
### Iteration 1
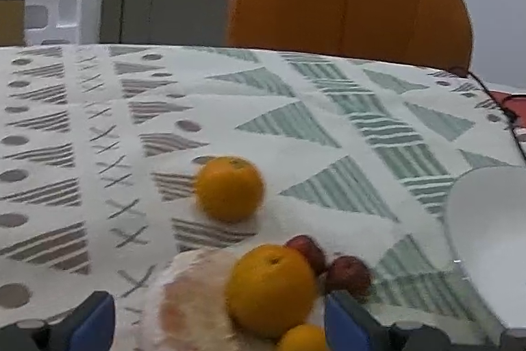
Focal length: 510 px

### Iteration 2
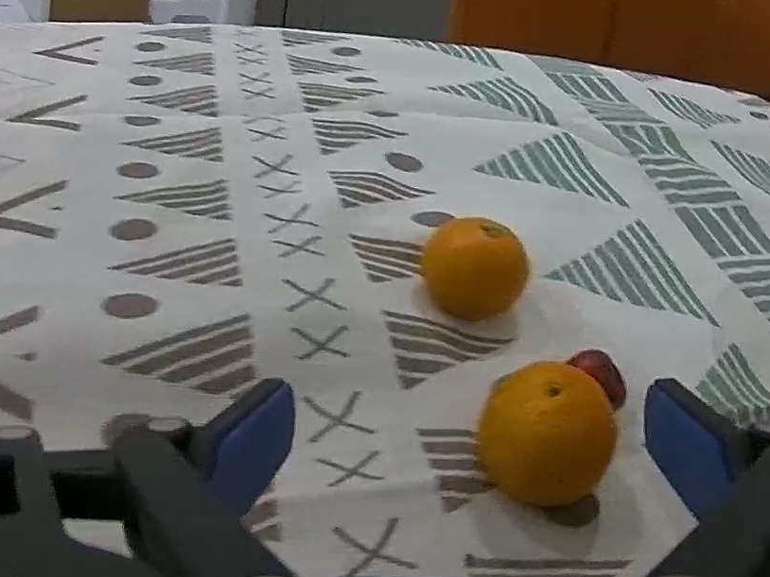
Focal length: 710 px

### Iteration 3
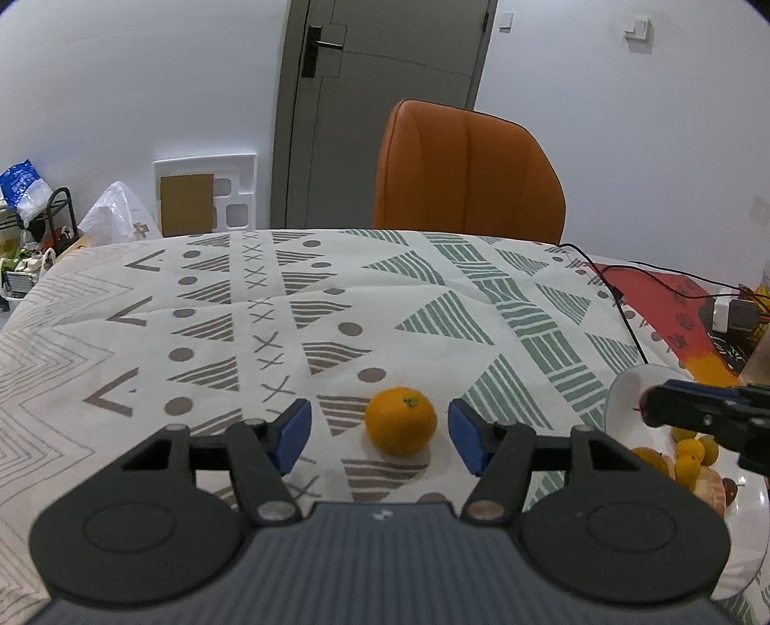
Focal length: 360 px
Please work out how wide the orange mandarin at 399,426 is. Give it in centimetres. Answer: I'd say 3.8 cm.
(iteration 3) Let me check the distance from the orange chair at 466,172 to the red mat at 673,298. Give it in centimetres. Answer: That's roughly 47.8 cm.
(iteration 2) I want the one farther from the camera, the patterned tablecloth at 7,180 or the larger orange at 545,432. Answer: The patterned tablecloth is further.
